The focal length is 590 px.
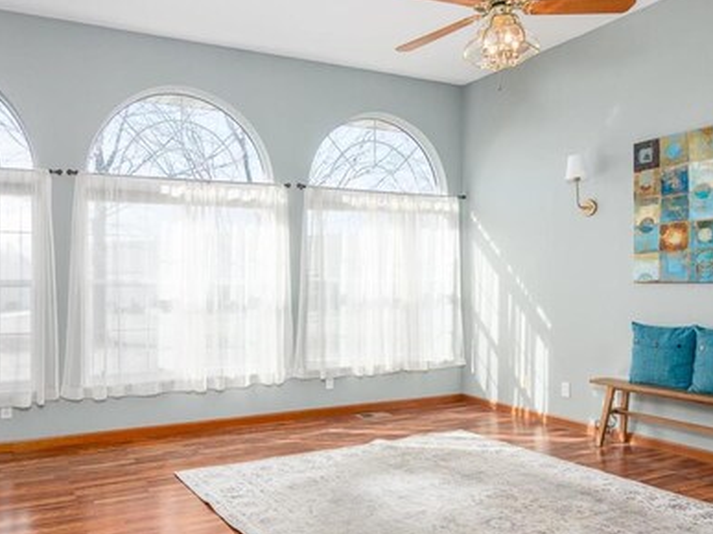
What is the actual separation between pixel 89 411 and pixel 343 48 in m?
3.72

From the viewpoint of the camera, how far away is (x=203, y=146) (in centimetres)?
503

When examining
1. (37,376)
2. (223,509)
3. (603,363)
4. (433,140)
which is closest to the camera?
(223,509)

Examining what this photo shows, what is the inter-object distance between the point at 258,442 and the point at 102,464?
1.20 metres

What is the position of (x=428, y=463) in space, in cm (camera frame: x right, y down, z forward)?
(47, 133, 406)

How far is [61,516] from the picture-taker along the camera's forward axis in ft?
9.54

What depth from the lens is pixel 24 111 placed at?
13.7 feet

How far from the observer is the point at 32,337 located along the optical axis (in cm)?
404

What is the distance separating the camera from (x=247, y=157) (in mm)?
5254

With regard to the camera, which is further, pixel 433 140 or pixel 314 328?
pixel 433 140

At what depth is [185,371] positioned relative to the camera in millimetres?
4647

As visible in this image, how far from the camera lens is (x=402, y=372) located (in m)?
5.98

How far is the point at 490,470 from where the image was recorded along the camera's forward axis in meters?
3.94

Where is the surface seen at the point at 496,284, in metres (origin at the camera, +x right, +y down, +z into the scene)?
(1.33, 0.18, 6.03)

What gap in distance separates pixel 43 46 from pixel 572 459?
4.90 m

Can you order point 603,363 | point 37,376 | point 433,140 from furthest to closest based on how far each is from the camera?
point 433,140
point 603,363
point 37,376

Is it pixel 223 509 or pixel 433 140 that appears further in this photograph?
pixel 433 140

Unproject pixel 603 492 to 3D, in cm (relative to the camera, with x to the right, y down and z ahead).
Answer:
(140, 131, 359)

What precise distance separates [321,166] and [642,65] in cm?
265

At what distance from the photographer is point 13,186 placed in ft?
13.2

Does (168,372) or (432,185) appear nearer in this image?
(168,372)

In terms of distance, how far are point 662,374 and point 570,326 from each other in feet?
3.33

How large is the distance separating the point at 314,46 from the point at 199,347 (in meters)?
2.76
